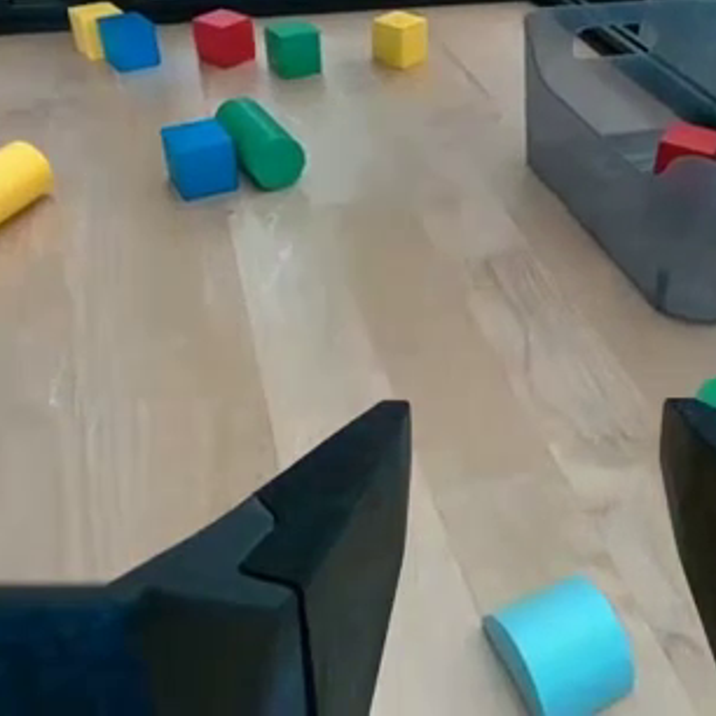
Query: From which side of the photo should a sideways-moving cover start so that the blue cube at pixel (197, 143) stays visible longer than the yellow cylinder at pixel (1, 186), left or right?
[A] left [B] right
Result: A
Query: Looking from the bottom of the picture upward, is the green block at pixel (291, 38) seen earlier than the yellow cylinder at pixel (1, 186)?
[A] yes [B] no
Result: B
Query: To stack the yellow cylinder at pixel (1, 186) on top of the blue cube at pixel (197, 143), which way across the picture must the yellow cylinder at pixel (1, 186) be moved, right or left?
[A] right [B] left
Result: A
